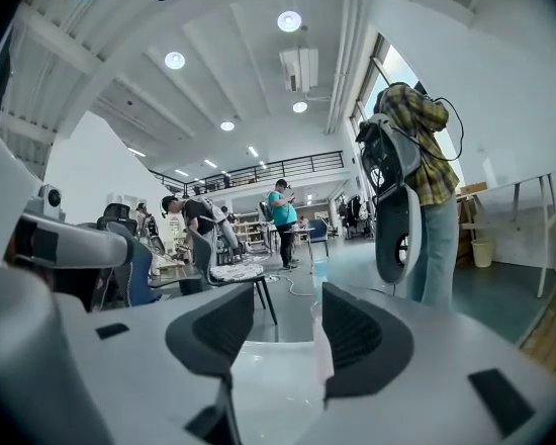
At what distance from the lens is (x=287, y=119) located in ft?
17.37

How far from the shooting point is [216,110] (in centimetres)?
466.5

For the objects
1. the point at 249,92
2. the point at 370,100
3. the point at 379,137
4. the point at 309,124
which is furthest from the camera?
the point at 309,124

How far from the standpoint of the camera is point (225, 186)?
6036 millimetres

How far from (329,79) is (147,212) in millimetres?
5983

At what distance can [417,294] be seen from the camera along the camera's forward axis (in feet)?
2.00

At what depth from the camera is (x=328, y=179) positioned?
5.34 metres

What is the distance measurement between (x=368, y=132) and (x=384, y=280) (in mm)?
728

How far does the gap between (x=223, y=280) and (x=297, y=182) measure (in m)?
5.09

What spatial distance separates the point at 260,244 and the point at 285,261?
10.771 feet

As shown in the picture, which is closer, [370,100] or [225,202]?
[370,100]

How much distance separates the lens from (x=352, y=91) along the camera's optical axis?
3.15 metres

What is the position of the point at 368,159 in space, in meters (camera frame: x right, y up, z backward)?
(0.536, 0.370, -0.767)

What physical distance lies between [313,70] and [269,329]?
5.48 metres

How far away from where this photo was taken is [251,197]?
6.02 metres

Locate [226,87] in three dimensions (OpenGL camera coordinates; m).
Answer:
(-1.725, 4.321, -3.737)

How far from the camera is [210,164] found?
583.7 cm

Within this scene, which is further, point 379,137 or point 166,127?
point 166,127

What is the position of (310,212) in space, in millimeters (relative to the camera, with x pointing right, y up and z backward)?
(1484, 428, -6744)

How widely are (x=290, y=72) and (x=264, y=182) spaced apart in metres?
3.76

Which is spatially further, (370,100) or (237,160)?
(237,160)

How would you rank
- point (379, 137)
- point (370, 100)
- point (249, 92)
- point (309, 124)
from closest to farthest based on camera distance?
point (379, 137), point (370, 100), point (249, 92), point (309, 124)

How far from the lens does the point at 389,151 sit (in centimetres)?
54.8
